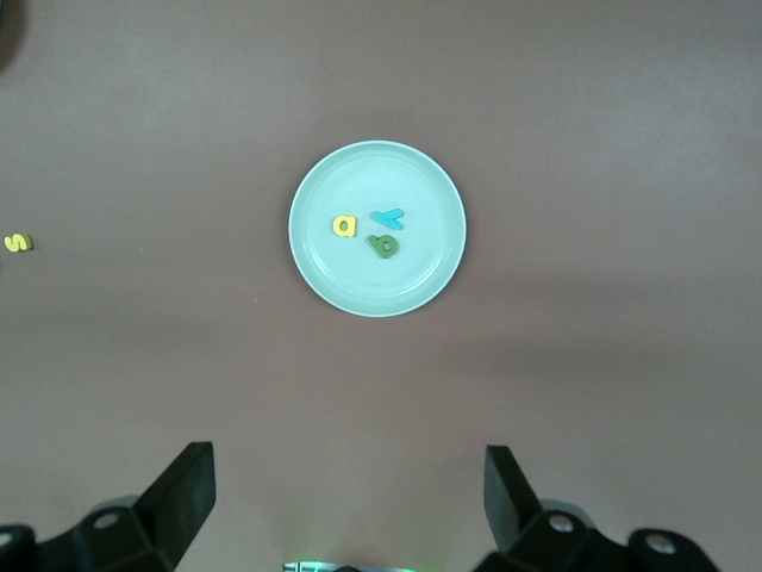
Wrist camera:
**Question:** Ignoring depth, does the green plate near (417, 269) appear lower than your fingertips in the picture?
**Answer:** No.

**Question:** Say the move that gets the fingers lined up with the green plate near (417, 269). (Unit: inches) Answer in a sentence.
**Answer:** Go 2.1 inches right and 1.4 inches up.

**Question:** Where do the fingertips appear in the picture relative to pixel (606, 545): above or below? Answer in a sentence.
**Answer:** The fingertips appear above pixel (606, 545) in the picture.

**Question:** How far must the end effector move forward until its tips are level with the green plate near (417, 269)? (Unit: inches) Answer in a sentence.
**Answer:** I'd say 15.3 inches.

